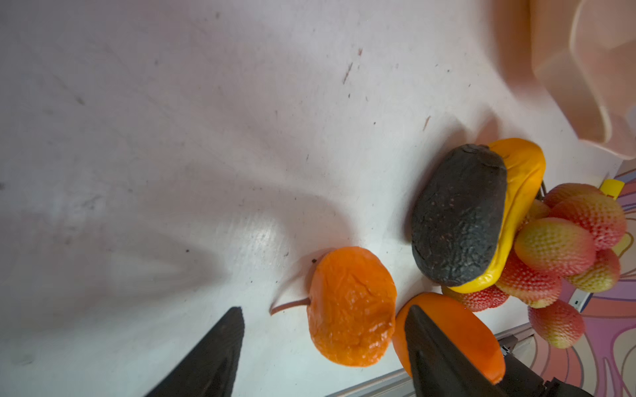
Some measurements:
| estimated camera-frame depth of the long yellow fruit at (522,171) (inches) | 6 |
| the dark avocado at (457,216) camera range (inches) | 5 |
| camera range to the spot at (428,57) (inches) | 5 |
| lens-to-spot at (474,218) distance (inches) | 5 |
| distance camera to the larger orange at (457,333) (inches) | 7 |
